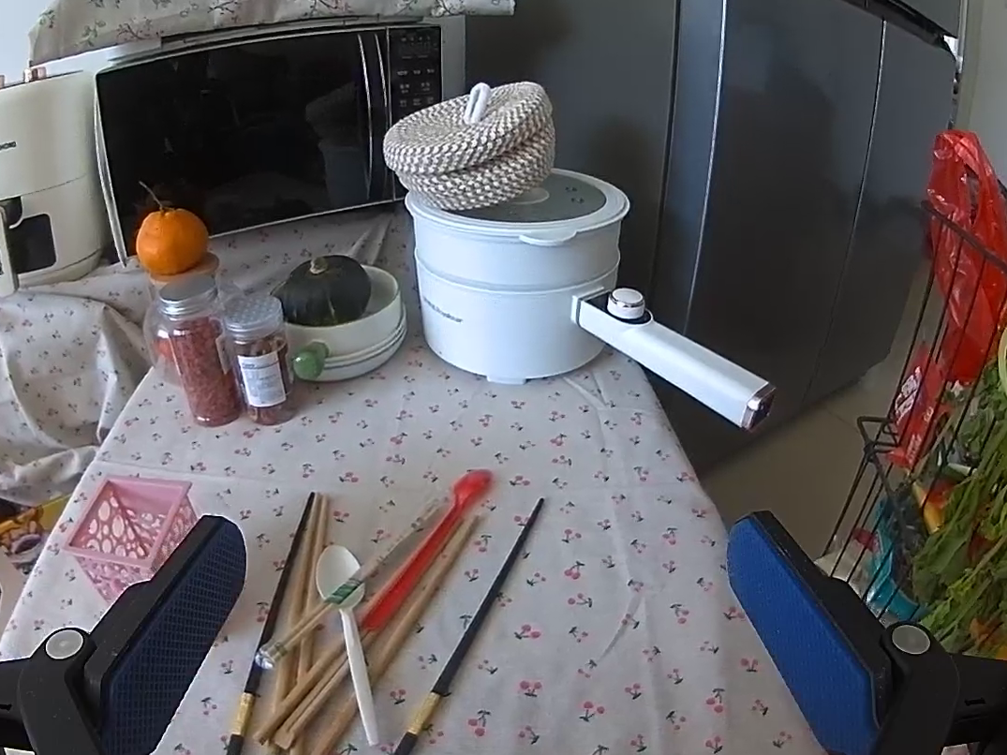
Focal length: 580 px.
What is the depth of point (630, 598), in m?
0.38
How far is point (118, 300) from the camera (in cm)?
65.0
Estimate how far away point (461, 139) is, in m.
0.48
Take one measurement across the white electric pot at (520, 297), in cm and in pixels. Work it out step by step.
Actual span: about 20.7 cm
Edge pixels: (576, 368), (609, 183)
Span in the image = sqrt((609 - 576)^2 + (368 - 183)^2) = 188 px
